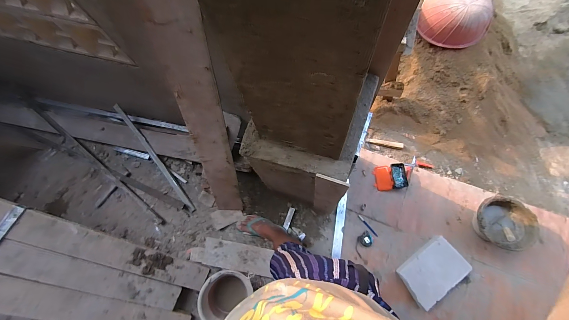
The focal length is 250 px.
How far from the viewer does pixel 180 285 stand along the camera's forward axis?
1.223 metres

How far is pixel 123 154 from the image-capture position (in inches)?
60.40

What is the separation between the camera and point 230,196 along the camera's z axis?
1239 millimetres

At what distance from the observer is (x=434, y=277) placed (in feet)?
4.026

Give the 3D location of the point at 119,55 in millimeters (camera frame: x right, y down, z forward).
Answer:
(-671, -424, 1020)

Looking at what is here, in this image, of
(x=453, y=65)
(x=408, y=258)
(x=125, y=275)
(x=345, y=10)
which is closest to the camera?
(x=345, y=10)

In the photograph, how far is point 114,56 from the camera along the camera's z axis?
40.31 inches

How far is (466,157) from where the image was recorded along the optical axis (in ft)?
4.913

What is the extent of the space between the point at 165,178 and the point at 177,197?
0.138 metres

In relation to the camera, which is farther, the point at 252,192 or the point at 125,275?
the point at 252,192

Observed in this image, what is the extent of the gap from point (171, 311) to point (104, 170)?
0.899m

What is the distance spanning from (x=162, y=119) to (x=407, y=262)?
1638 mm

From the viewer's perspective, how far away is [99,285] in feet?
3.478

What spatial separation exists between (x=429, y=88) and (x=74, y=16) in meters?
1.680

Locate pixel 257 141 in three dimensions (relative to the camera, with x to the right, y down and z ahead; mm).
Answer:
(-82, -56, 771)

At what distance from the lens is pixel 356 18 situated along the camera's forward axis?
282 mm

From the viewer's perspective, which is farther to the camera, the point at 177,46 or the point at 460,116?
the point at 460,116

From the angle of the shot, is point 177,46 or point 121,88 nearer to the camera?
point 177,46

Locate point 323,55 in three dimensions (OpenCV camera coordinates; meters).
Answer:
(0.055, -0.148, 0.356)

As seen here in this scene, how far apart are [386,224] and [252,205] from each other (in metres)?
0.749

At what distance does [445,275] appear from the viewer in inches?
48.41

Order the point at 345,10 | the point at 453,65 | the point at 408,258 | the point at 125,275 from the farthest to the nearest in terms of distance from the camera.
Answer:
1. the point at 453,65
2. the point at 408,258
3. the point at 125,275
4. the point at 345,10

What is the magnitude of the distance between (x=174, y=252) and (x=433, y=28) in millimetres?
1854
